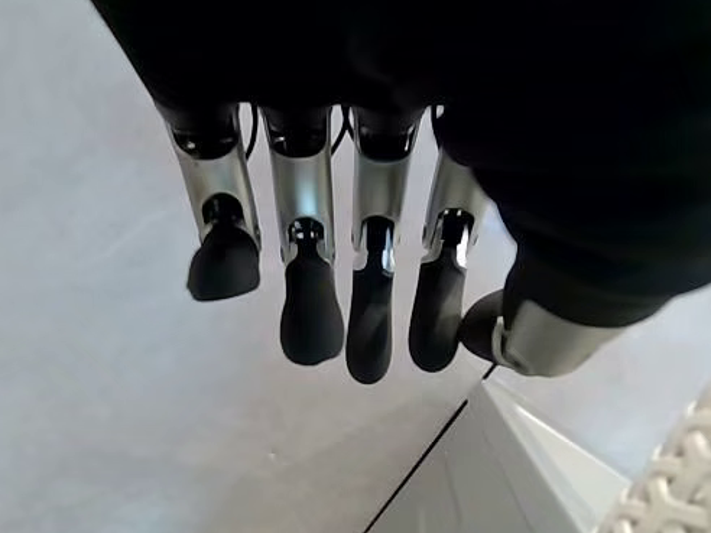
Operator: What's the range from the camera to pixel (13, 361)?
Robot: 50.6 centimeters
Operator: Which one is less deep in the scene, pixel (694, 305) or pixel (541, 330)?
Robot: pixel (541, 330)
Operator: Compute the depth of pixel (362, 317) in camera coordinates.
Robot: 14.7 centimeters
Operator: What's the depth to pixel (221, 283)?
Robot: 12.4 centimeters
Operator: Pixel (425, 436) — depth?
Robot: 52.9 centimeters
Operator: How far off is pixel (42, 458) from whoever took this picture?
Robot: 50.8 centimeters
